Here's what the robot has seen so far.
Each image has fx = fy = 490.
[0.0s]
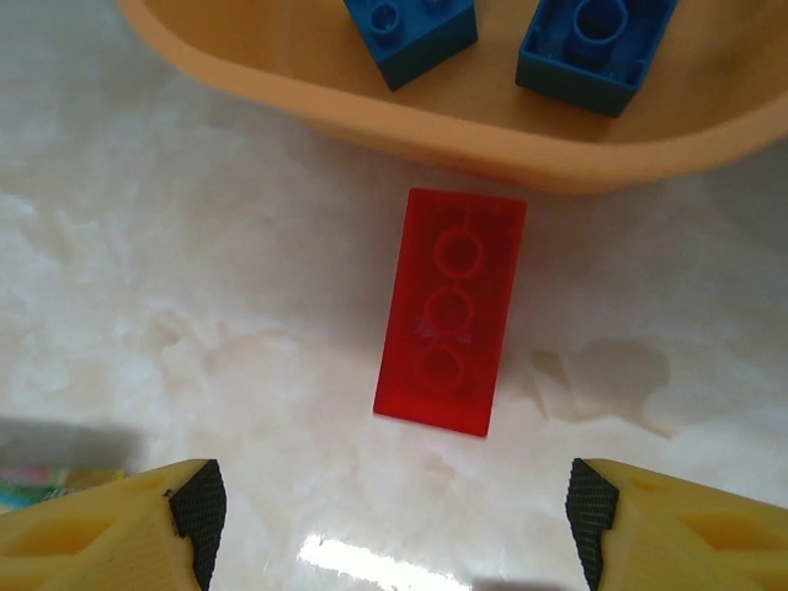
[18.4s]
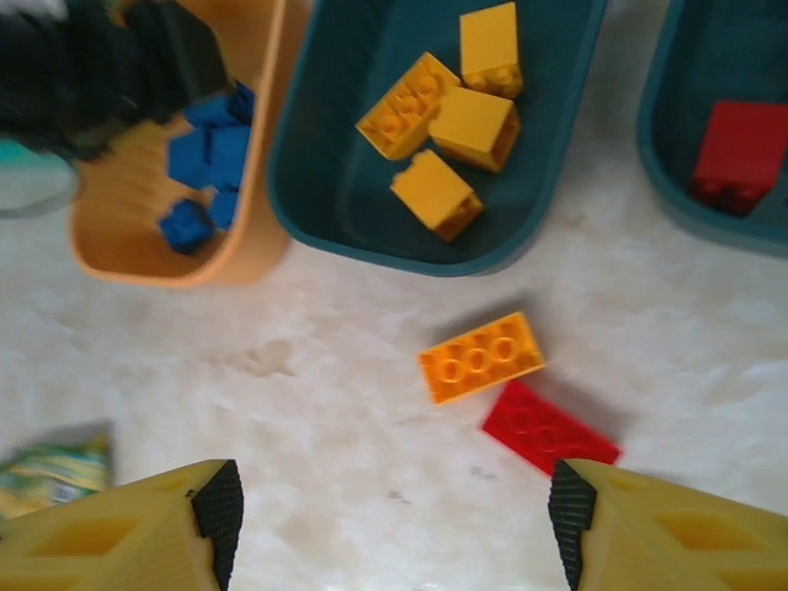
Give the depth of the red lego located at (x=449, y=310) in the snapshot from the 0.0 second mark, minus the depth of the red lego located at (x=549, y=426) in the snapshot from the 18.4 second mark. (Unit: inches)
-4.5
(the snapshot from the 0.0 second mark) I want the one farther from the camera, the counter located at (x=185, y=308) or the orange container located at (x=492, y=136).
counter
